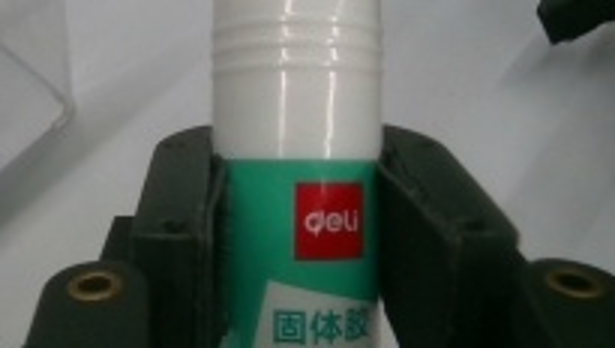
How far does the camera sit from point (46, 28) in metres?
0.174

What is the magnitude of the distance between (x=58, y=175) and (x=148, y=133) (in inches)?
1.35

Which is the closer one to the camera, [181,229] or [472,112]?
[181,229]

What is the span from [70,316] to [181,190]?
23 mm

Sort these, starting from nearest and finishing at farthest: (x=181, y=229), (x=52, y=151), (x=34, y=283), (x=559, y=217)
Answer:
1. (x=181, y=229)
2. (x=34, y=283)
3. (x=52, y=151)
4. (x=559, y=217)

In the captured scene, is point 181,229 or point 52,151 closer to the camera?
point 181,229

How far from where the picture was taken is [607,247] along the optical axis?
0.816 feet

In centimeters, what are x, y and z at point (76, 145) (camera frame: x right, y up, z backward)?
(-8.0, 1.0, -21.6)

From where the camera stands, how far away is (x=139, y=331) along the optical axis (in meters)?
0.062

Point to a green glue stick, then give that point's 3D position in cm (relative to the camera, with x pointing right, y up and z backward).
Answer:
(298,280), at (-0.1, -1.3, -8.3)

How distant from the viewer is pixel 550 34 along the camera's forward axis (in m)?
0.265

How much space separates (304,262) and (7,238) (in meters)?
0.147

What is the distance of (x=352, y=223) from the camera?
0.085m

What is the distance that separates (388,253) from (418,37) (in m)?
0.203

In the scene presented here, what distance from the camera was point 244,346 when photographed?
0.275 feet

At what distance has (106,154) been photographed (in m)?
0.217

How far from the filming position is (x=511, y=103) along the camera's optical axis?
27.1 centimetres

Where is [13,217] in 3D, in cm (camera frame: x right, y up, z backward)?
(-9.4, -1.4, -19.9)
